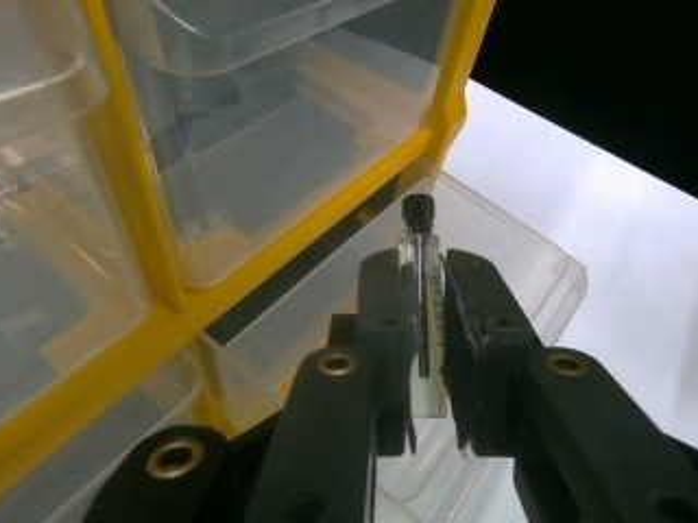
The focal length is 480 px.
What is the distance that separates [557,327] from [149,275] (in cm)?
13.2

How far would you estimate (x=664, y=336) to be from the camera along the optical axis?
290 mm

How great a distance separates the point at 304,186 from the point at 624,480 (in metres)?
0.12

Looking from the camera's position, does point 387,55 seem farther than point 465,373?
Yes

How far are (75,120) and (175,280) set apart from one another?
0.148 feet

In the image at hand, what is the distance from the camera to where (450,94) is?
0.592ft

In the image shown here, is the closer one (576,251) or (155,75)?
(155,75)

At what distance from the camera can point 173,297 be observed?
4.73 inches

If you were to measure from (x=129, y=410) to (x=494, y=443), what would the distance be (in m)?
0.10

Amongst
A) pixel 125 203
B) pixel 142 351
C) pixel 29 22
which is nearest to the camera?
pixel 29 22

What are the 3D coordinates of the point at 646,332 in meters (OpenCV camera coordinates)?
(0.190, 0.045, 0.291)

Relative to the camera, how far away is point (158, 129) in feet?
0.29

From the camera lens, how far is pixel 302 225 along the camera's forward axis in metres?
0.15

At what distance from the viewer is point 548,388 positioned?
6.4 centimetres

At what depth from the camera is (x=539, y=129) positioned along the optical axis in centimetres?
40.9

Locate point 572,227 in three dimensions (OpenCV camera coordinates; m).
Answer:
(0.165, -0.025, 0.339)

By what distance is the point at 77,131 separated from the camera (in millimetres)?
82

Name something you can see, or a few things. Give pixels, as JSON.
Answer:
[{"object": "small glass vial", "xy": [422, 293]}, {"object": "pulled-out clear drawer", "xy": [507, 256]}]
